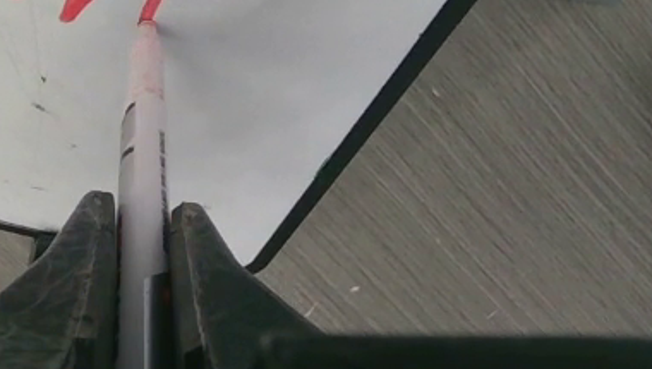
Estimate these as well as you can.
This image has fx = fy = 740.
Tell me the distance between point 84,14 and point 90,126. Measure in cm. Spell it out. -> five centimetres
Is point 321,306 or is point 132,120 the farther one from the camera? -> point 321,306
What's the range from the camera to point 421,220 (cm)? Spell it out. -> thirty-four centimetres
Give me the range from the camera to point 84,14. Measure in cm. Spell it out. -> seventeen centimetres
